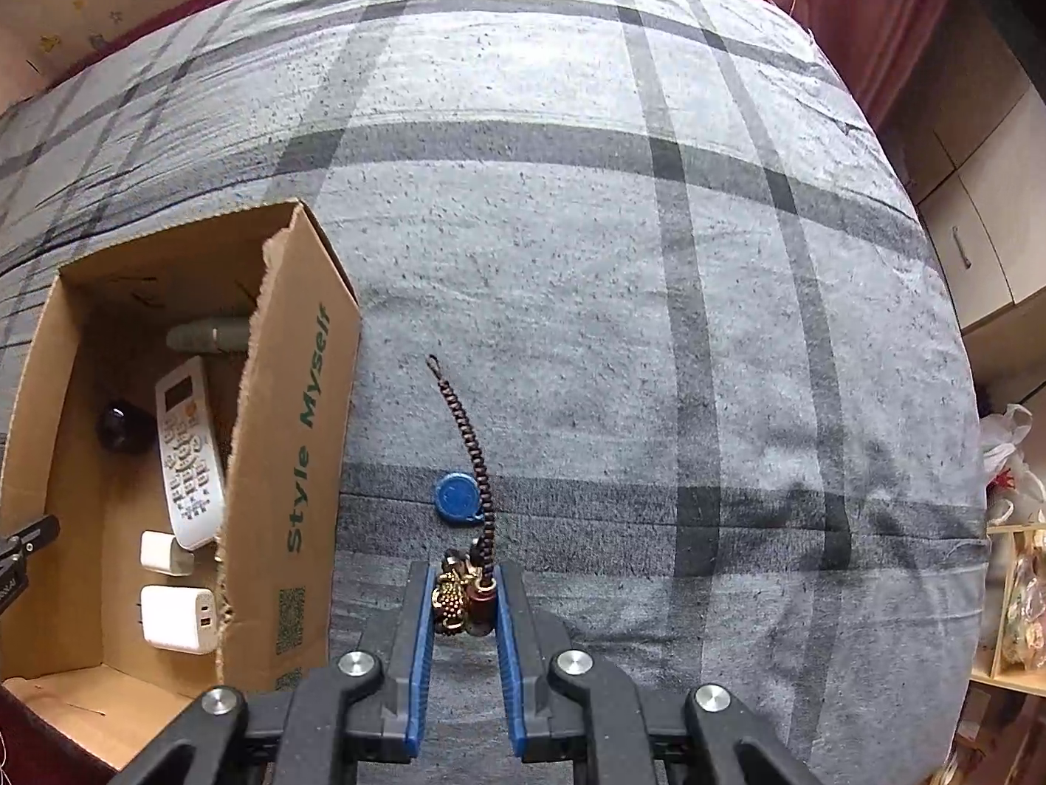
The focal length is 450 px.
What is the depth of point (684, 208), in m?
0.29
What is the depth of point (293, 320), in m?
0.20
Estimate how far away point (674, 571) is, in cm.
24.3
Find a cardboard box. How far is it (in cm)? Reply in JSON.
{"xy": [93, 597], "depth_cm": 26.3}
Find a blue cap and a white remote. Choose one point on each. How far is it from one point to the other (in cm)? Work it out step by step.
Blue cap: at (458, 498), depth ≈ 26.1 cm
White remote: at (191, 467), depth ≈ 26.0 cm
Gap across the image ≈ 17.6 cm
Depth gap = 26.1 − 26.0 = 0.1 cm
Straight-line distance = √(gap across the image² + depth gap²) = √(17.6² + 0.1²) = 17.6 cm
